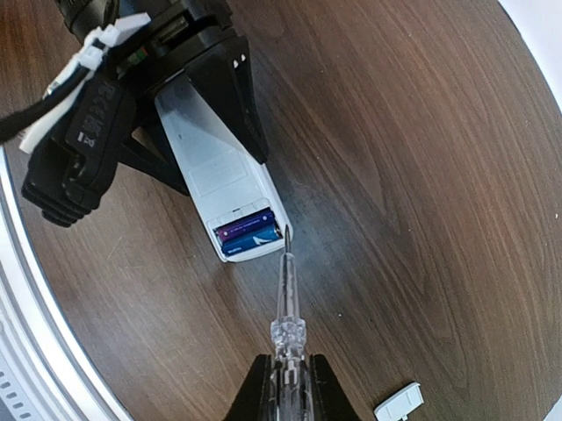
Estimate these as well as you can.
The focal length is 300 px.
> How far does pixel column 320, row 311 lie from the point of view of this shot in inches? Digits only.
8.6
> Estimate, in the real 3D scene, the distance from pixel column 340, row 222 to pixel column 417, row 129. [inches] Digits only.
4.8
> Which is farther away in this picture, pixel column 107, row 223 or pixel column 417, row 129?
pixel column 417, row 129
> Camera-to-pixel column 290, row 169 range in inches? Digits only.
8.9
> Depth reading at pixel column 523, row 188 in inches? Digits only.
11.3
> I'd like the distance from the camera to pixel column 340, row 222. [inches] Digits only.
9.0
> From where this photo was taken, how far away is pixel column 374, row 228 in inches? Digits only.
9.3
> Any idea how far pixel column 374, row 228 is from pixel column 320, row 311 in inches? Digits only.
3.1
